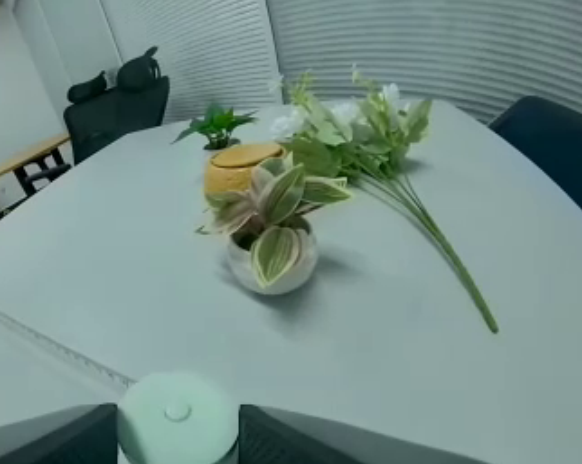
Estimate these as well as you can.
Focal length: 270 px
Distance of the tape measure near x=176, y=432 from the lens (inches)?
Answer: 3.1 in
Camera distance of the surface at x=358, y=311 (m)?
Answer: 0.190 m
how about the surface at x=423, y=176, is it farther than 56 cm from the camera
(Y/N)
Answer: N
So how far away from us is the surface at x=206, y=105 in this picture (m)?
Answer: 1.271 m
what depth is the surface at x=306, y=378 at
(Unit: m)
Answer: 0.148 m
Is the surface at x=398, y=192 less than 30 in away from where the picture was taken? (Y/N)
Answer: Y
